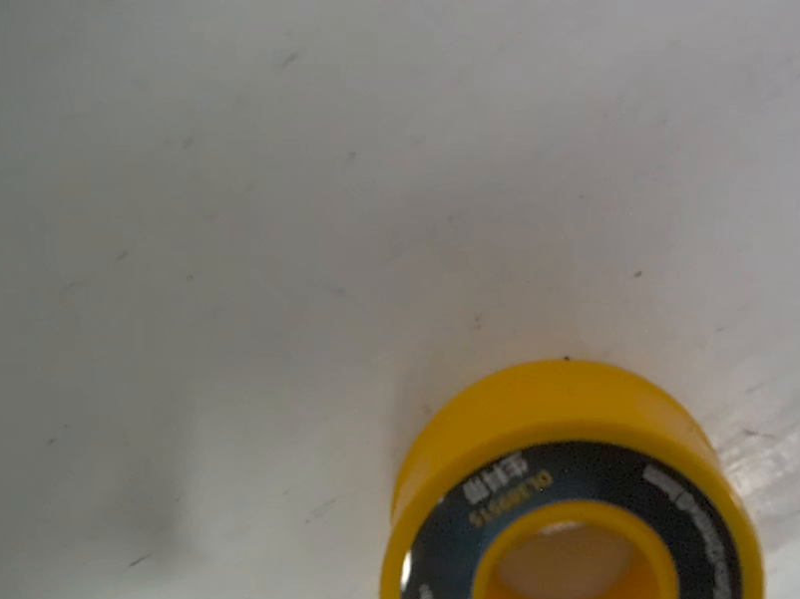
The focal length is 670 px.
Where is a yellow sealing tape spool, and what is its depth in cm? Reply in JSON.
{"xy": [576, 569], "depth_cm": 10.8}
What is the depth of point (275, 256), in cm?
9.9
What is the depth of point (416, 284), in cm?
10.0
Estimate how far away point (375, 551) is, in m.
0.11
